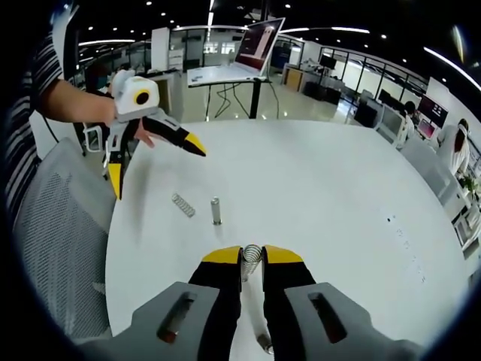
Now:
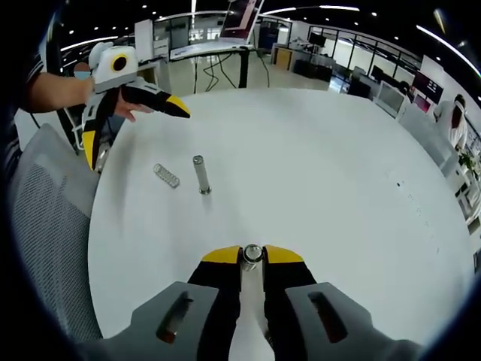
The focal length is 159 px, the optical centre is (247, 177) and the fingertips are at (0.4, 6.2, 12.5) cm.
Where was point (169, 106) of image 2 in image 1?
[187, 143]
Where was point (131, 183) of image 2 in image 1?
[148, 205]
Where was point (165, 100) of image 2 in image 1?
[184, 138]
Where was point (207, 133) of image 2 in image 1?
[220, 168]
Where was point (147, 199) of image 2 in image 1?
[165, 224]
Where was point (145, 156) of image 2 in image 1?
[162, 181]
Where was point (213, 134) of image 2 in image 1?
[225, 169]
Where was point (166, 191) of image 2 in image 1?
[182, 218]
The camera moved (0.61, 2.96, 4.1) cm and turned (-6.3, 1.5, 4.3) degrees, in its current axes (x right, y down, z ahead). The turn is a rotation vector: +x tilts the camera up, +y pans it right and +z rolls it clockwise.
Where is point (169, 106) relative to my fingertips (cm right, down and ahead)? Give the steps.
Same point in image 1: (187, 143)
Lens distortion: too large to triangulate
Depth by eye: about 20.1 cm
Right of the camera: about -11.7 cm
Down from the camera: about -10.6 cm
Offset = (right, down, depth) - fingertips = (-11.7, -10.6, 20.1) - (0.4, 6.2, 12.5) = (-12.1, -16.8, 7.6) cm
Between the fingers? no
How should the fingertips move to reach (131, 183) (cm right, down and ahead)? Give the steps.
Same point in image 1: (148, 205)
Lens distortion: too large to triangulate
Depth by eye: about 20.3 cm
Right of the camera: about -18.4 cm
Down from the camera: about 0.9 cm
Offset = (right, down, depth) - fingertips = (-18.4, 0.9, 20.3) - (0.4, 6.2, 12.5) = (-18.8, -5.3, 7.8) cm
Between the fingers? no
